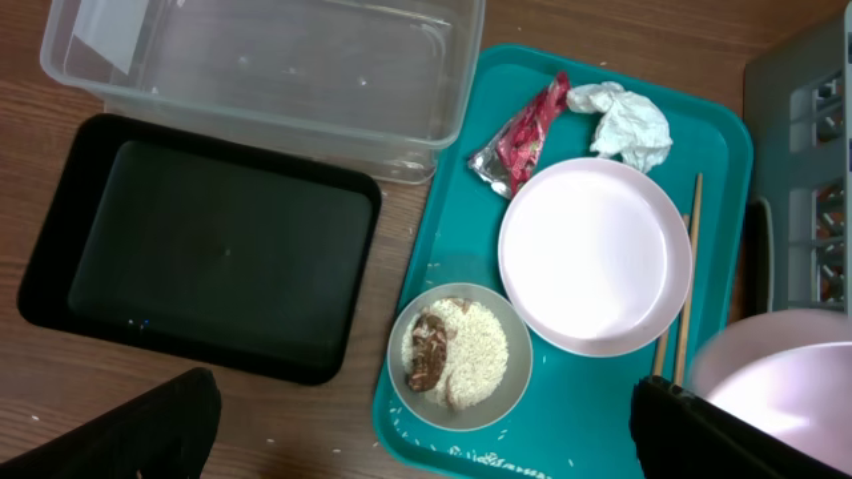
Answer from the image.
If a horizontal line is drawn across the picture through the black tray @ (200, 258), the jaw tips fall below it.
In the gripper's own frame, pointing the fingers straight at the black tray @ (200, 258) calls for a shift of 8.2 in to the left and 4.6 in down.
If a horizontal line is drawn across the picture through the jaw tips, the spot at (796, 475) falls below it.
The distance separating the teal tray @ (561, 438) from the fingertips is 14.0 in.
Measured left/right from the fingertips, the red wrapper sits 3.3 in to the right.
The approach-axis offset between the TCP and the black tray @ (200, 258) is 10.8 in.
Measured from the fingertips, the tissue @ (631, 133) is 15.2 in away.
